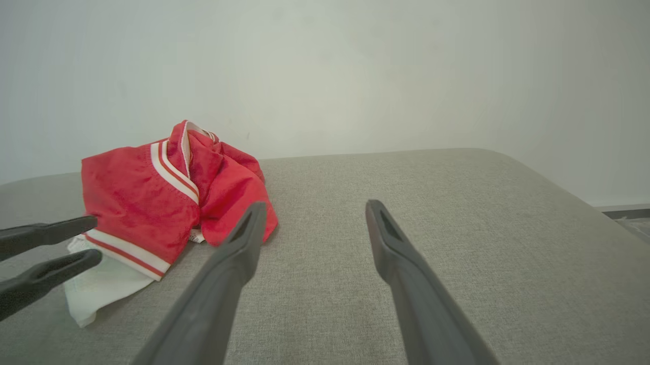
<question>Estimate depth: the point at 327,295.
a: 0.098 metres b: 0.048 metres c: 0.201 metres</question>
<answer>c</answer>
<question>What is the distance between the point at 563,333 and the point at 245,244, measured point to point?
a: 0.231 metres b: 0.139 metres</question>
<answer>a</answer>
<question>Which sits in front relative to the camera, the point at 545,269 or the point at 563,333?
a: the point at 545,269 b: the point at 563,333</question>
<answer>b</answer>
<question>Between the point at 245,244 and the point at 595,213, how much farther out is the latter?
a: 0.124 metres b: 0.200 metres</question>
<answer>b</answer>
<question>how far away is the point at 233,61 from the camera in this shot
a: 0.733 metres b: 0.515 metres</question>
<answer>b</answer>
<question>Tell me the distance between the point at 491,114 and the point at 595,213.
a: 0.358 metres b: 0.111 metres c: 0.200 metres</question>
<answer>a</answer>
